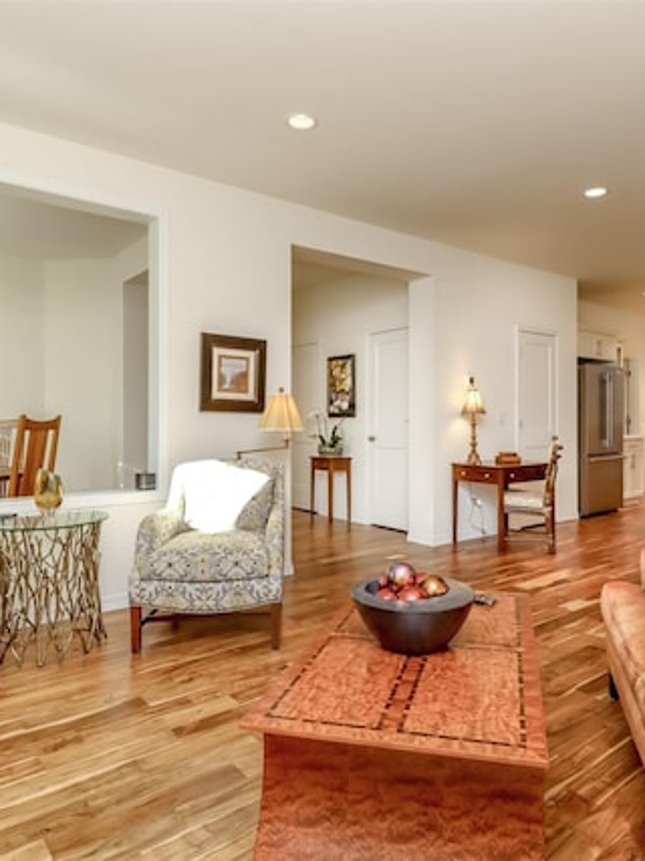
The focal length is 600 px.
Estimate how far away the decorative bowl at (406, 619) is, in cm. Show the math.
Edges: (352, 600), (475, 600)
Real span ~ 33.5 cm
Apparent span = 475 - 352 = 123 px
Distance from the camera = focal length * real span / apparent span = 600 * 33.5 / 123 = 163.4 cm
